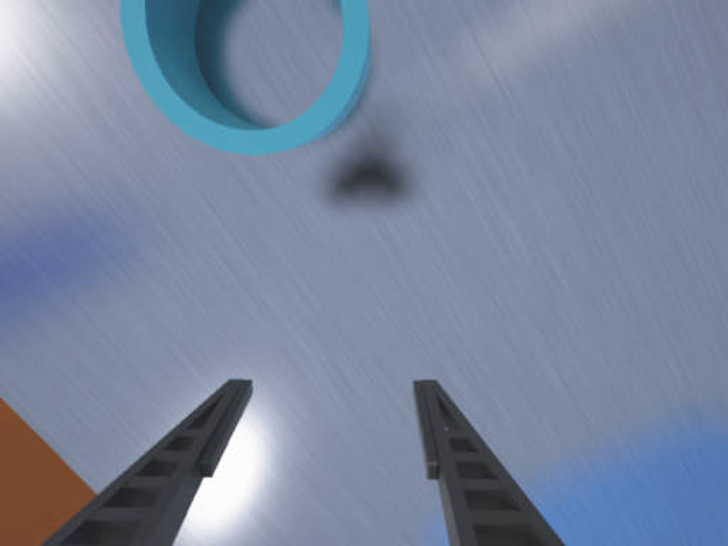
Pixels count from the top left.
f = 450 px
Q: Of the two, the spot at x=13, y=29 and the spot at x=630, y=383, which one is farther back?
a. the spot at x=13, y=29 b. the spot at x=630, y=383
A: b.
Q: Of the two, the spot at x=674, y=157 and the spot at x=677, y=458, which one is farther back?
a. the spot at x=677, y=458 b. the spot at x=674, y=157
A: a.
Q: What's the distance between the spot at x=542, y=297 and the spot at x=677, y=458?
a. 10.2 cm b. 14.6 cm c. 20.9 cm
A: b.
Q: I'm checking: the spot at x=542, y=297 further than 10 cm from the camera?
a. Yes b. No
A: a.
